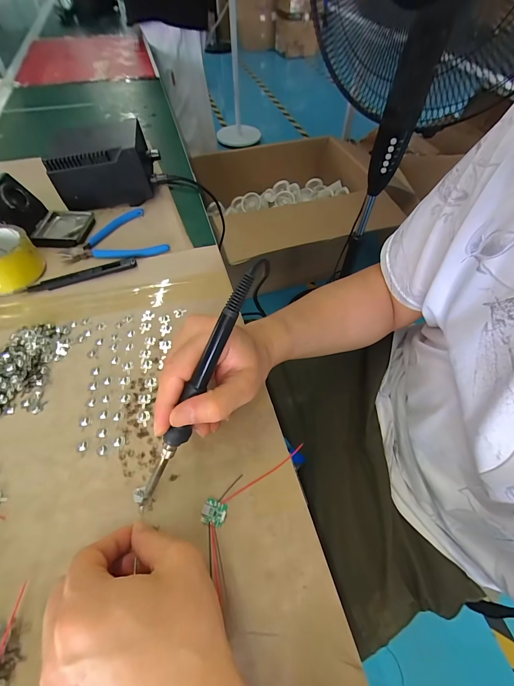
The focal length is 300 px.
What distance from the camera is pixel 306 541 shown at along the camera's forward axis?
23.9 centimetres

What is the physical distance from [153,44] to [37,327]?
1.405m

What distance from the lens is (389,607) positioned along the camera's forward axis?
32.8 cm

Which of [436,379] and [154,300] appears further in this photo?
[154,300]

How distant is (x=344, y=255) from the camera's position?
1040 mm

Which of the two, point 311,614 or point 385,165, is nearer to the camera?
point 311,614

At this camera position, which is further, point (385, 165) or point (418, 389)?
point (385, 165)

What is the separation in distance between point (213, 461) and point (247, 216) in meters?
0.936

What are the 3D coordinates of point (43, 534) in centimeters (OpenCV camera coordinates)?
(-17.2, 15.4, 24.0)

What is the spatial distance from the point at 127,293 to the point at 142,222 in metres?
0.165

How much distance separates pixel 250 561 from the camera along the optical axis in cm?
23.3

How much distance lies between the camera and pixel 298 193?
1.487 m

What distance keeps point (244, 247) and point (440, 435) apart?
87.2 centimetres

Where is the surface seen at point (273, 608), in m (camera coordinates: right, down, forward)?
(0.012, 0.193, 0.217)

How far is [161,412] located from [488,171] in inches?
12.30

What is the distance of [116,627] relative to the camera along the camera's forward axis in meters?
0.146

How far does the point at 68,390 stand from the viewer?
0.312 meters

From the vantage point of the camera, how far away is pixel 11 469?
0.266 metres

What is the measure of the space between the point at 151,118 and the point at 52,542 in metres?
0.886

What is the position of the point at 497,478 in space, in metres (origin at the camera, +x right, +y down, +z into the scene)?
(0.203, 0.115, 0.252)

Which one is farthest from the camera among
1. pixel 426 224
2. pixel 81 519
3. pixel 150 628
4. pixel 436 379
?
pixel 436 379

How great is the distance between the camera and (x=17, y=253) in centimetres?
37.0

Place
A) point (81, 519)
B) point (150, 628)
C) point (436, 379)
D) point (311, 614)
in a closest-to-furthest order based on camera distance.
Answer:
point (150, 628) < point (311, 614) < point (81, 519) < point (436, 379)
